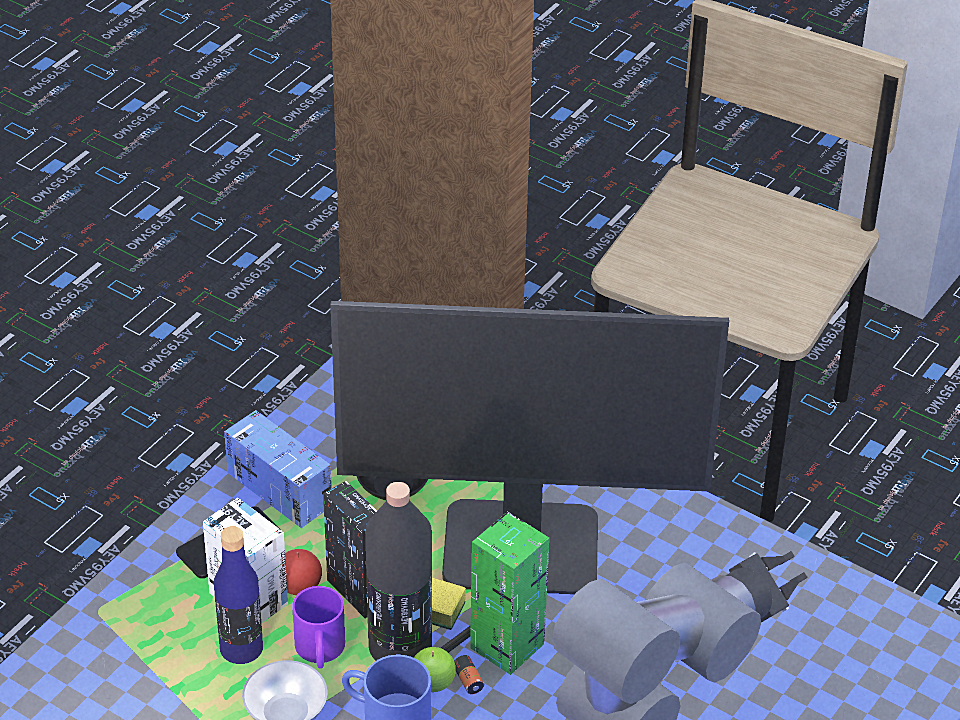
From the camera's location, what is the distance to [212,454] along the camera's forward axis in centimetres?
488.7

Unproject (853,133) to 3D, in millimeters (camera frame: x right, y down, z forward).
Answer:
(699, -424, 4586)

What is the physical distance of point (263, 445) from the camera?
3.549 meters

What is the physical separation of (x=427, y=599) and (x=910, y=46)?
1.990 meters

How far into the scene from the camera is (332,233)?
17.659 feet

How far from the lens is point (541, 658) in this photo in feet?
11.097

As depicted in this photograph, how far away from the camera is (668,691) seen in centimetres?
310.7

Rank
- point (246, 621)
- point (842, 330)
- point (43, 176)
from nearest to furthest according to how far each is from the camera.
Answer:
point (246, 621) → point (842, 330) → point (43, 176)

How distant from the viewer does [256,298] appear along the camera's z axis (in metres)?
5.225

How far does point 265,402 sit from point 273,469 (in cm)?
148.5

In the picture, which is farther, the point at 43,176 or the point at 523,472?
the point at 43,176

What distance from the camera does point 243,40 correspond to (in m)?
5.895

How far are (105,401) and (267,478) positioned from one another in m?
1.517

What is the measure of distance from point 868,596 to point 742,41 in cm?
144.7

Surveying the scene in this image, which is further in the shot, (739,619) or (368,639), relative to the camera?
(368,639)

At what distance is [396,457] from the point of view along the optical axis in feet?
11.176

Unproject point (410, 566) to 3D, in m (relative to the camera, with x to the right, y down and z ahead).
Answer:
(-0.091, 0.272, 3.223)
